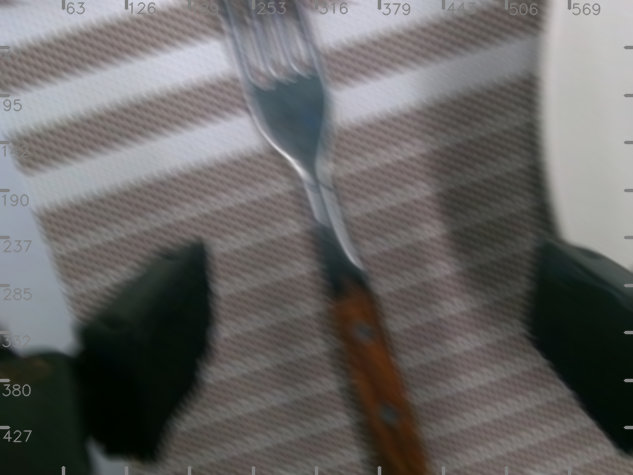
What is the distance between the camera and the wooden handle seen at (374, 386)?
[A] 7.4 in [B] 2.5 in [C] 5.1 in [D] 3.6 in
C
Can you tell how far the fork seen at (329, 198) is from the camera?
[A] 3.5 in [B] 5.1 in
B
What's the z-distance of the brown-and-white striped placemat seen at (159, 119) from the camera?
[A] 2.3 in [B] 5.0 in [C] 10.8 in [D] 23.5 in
B
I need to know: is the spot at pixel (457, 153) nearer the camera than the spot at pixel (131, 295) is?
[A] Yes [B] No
B
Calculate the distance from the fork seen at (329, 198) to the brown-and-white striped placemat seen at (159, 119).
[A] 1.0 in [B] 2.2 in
B
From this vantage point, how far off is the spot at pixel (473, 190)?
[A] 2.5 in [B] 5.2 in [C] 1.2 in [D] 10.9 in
B
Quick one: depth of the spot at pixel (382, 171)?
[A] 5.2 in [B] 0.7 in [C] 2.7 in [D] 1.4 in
A
